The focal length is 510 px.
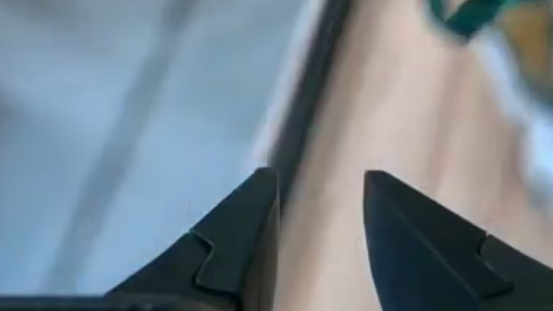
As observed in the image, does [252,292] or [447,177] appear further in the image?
[447,177]

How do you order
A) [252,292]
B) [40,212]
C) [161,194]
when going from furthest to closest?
[40,212] → [161,194] → [252,292]

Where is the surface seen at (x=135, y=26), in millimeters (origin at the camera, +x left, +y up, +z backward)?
(608, 559, -2170)

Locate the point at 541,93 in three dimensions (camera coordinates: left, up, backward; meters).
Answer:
(-0.100, 0.023, -0.191)

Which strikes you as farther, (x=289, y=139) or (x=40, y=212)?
(x=40, y=212)

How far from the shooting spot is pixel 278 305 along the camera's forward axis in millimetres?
345

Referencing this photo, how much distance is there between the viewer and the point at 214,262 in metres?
0.068

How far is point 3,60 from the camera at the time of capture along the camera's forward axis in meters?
2.769

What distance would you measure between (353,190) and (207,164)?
4.320 ft

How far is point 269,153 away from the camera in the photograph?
0.380 m

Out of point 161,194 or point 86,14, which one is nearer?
point 161,194

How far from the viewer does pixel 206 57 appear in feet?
6.002

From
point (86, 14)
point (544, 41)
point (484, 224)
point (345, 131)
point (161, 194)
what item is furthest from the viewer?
point (86, 14)

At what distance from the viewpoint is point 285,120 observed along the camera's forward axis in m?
0.379

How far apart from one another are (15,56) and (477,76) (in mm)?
2893

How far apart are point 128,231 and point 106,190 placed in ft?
0.747

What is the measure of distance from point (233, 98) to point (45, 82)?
1241 mm

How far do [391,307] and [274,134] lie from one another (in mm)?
293

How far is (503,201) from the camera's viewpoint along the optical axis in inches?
11.28

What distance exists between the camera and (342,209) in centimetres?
34.2

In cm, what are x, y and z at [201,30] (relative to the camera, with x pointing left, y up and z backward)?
(28.2, 47.1, -190.0)

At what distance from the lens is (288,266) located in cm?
35.2

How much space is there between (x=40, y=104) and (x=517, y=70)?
2.499 m
